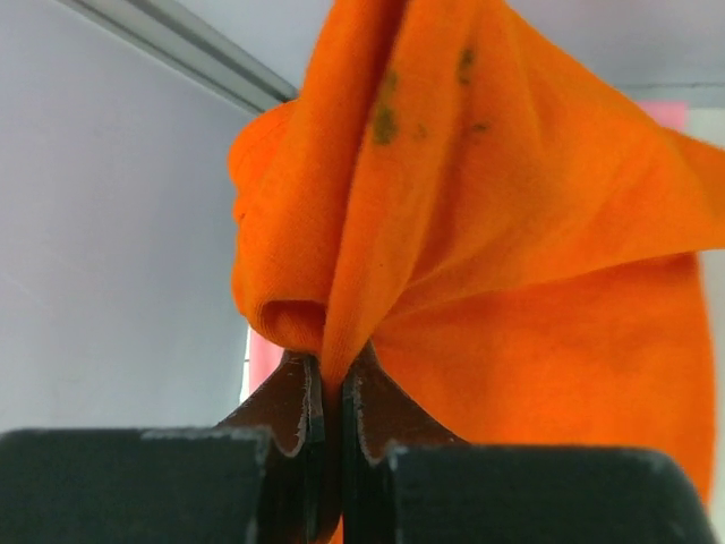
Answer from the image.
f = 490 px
As far as I can tell, pixel (64, 195) is 30.3 cm from the camera.
As far as I can tell, pixel (135, 150) is 34.2 cm from the camera.
As far as I can tell, pixel (28, 172) is 28.3 cm from the camera.
As far as I can tell, pixel (202, 356) is 43.0 cm from the camera.
As far as I can tell, pixel (65, 62) is 29.1 cm from the camera.
As far as I can tell, pixel (17, 214) is 28.1 cm from the camera.
The straight-line distance between pixel (99, 329) and pixel (28, 172) is 11.5 cm.
